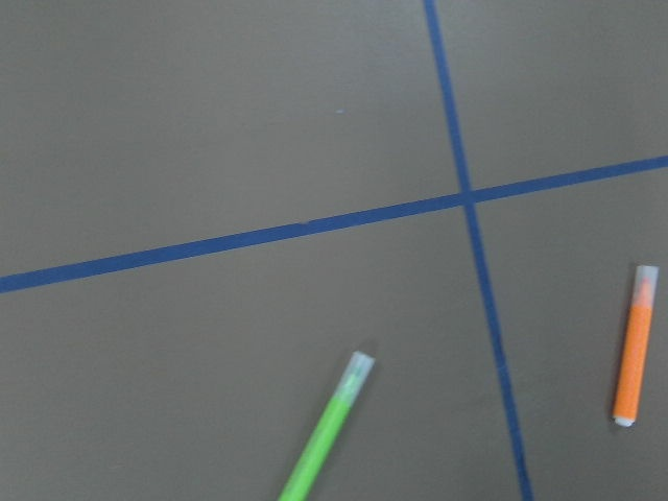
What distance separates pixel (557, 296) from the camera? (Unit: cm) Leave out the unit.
40.1

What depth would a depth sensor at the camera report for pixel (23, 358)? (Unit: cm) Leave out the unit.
30.7

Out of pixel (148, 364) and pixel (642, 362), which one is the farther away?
pixel (642, 362)

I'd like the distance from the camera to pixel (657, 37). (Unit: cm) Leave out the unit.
44.8

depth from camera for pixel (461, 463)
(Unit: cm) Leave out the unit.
37.0

